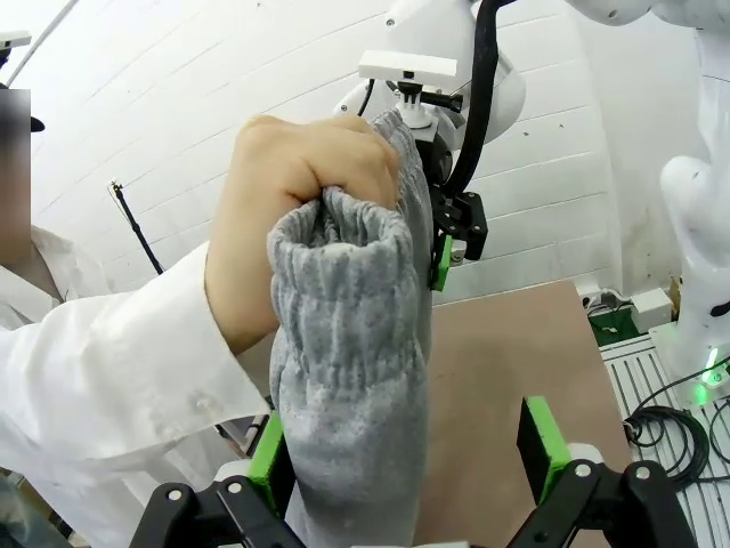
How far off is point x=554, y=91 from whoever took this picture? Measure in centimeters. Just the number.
139.7
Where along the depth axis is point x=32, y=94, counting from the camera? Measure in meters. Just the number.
1.780
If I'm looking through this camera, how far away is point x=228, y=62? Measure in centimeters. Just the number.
160.7
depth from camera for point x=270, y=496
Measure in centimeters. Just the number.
9.8
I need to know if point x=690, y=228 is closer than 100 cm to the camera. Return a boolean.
True
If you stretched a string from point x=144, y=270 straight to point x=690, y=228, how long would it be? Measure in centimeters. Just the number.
262.3
